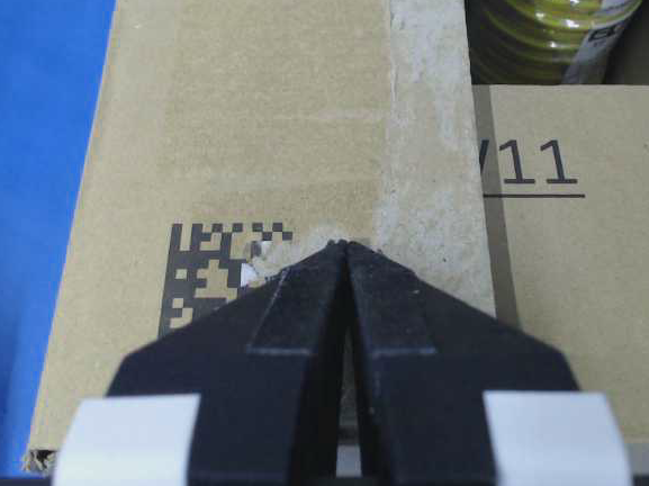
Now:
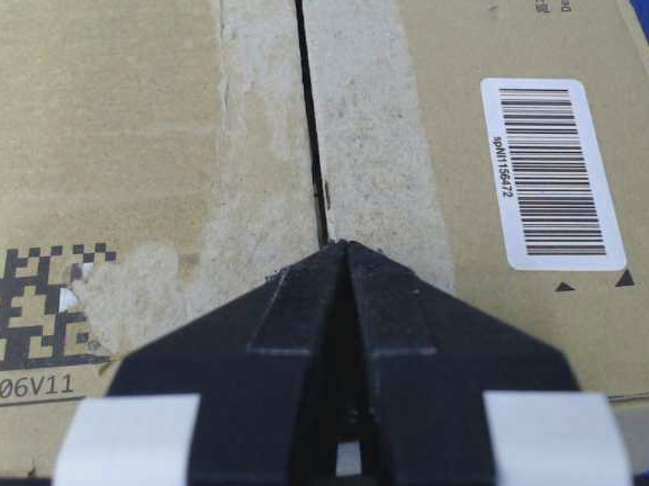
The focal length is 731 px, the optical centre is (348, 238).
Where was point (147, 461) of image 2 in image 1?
on the gripper
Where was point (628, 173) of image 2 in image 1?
out of view
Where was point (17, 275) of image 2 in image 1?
[201, 248]
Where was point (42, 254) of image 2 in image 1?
[224, 230]
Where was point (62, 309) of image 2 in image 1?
[243, 284]
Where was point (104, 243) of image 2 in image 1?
[281, 223]
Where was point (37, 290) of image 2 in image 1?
[220, 264]
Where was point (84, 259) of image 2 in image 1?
[263, 237]
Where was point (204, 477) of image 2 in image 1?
on the gripper
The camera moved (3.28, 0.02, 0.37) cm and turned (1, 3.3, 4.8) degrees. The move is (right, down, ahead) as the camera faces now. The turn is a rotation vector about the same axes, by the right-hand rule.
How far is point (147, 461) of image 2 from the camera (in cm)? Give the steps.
Match in image 1: it moves with the camera, so can't triangulate
Depth: about 7.8 cm
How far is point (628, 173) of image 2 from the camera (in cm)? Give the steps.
Match in image 1: out of view, so can't triangulate
Depth: about 19.4 cm
